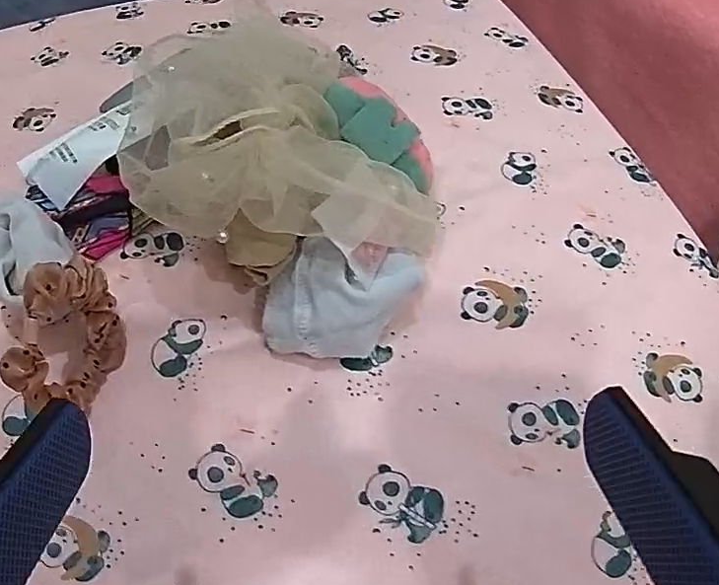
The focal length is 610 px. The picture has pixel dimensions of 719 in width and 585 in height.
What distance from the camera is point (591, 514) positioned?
240mm

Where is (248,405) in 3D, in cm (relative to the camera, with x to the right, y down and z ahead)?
(-4.9, 5.1, 26.5)

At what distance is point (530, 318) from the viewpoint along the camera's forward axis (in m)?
0.30

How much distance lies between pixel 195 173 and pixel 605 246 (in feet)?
0.76

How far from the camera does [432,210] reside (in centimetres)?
26.9

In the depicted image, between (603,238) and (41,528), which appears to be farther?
(603,238)

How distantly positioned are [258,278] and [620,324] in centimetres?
18.6

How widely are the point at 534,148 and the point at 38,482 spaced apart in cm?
35.7

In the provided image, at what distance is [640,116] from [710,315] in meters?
0.33

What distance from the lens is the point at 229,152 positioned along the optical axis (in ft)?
0.72

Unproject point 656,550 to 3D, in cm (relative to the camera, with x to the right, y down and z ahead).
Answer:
(4.9, 4.4, 8.5)

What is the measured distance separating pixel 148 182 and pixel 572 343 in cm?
21.3

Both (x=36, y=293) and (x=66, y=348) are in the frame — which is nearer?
(x=36, y=293)

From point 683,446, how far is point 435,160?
0.22 metres

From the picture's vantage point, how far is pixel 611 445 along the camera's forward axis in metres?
0.11

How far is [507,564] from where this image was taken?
22.7cm

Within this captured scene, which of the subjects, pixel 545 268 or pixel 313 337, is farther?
pixel 545 268

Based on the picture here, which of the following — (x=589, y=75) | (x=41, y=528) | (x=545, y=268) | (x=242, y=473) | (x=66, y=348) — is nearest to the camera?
(x=41, y=528)

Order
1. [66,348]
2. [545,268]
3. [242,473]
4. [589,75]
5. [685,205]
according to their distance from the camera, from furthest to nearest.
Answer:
[589,75], [685,205], [545,268], [66,348], [242,473]

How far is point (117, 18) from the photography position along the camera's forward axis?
46.4 cm

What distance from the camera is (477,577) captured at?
0.22m

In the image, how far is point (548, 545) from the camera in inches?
9.12

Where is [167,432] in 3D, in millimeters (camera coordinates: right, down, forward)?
(-84, 64, 256)
